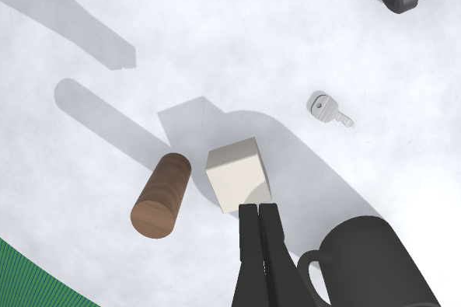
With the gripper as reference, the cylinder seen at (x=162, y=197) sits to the left.
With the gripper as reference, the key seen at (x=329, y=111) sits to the right.
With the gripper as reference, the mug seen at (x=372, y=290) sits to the right.
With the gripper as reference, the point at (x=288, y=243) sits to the right.
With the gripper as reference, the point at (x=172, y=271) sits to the left.
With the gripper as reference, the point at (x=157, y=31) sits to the left.
